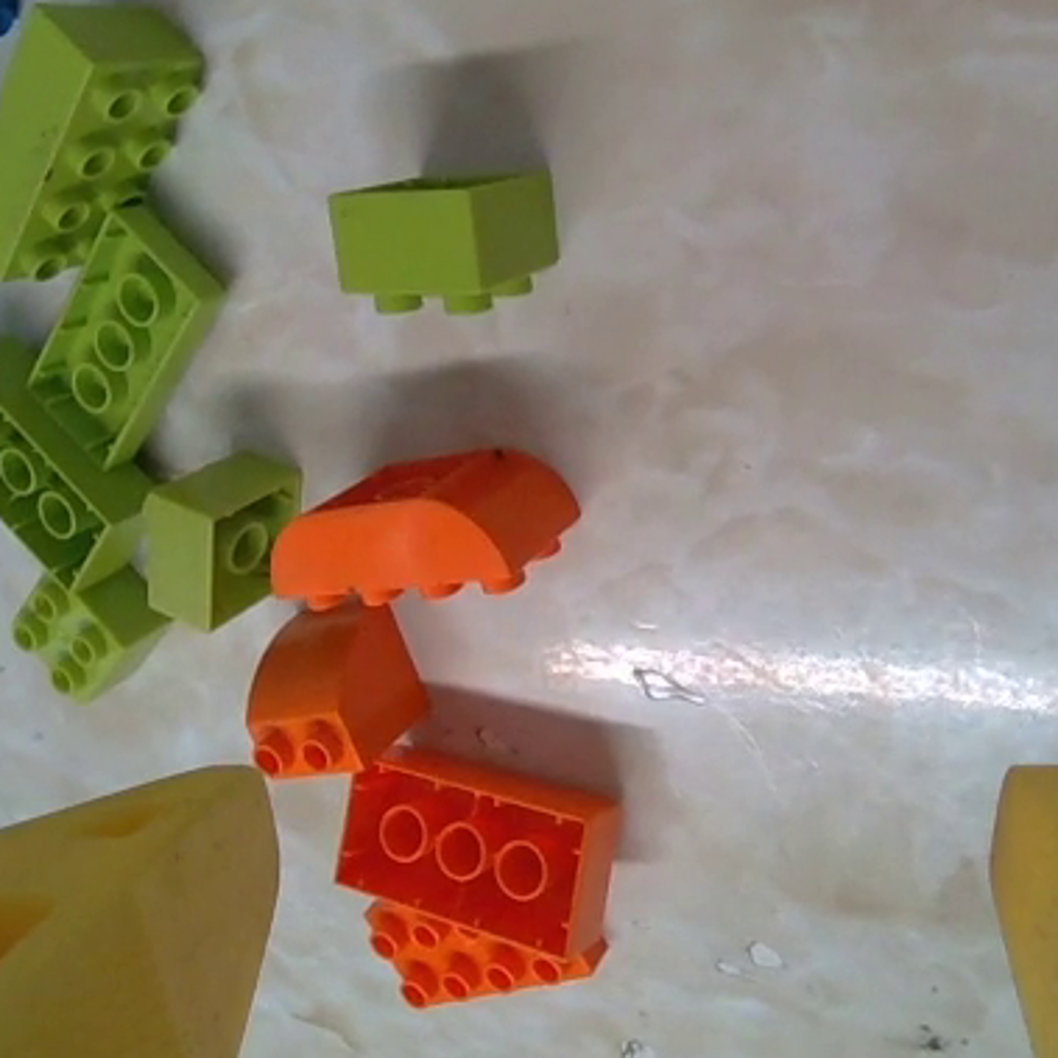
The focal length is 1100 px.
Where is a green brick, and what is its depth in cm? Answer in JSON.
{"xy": [99, 93], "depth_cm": 22.7}
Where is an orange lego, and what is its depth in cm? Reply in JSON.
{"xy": [434, 526], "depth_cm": 22.0}
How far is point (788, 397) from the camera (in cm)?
21.6
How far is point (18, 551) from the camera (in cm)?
32.9
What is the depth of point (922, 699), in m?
0.223
